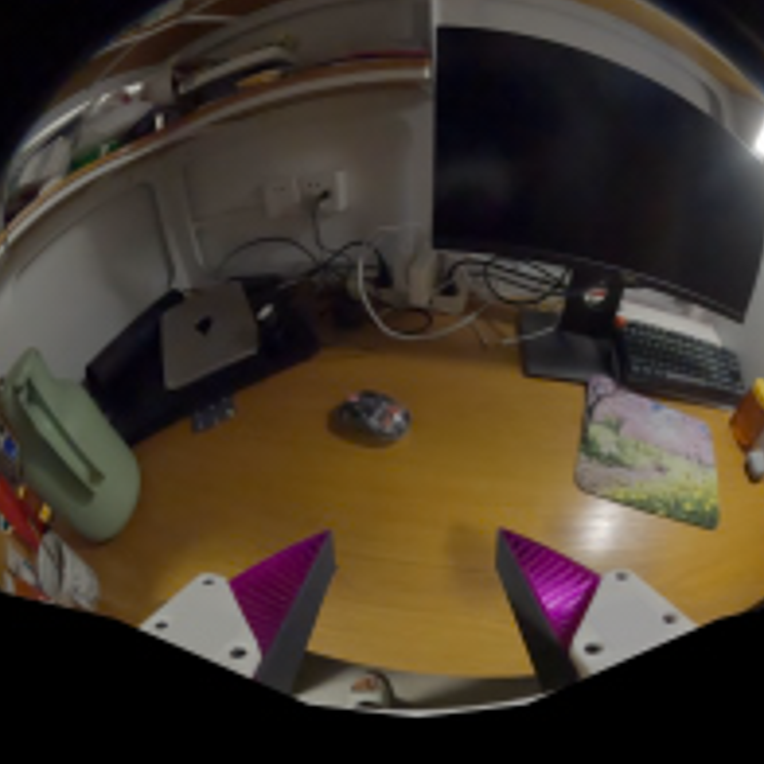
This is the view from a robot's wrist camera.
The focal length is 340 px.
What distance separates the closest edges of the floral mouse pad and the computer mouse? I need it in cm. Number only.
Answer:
22.3
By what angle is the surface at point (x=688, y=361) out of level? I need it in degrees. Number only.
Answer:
15
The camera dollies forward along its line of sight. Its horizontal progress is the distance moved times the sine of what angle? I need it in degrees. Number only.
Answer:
46
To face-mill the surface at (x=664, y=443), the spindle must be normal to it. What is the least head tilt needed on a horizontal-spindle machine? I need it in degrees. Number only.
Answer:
89
